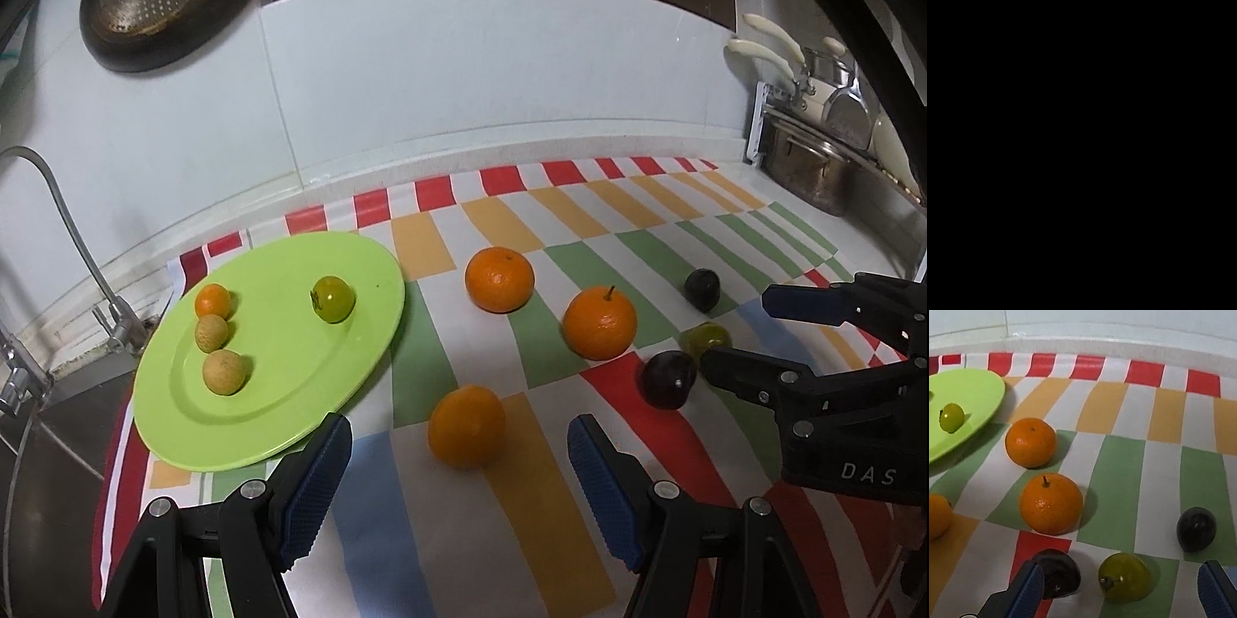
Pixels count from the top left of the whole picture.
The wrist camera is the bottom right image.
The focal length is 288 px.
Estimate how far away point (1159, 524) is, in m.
0.19
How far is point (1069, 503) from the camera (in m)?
0.17
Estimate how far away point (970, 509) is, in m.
0.19
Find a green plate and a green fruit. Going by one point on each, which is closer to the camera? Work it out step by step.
Green plate: pixel (977, 400), depth ≈ 28.4 cm
Green fruit: pixel (1125, 577), depth ≈ 14.1 cm
Compare the depths: 14.1 < 28.4
Closer to the camera: green fruit
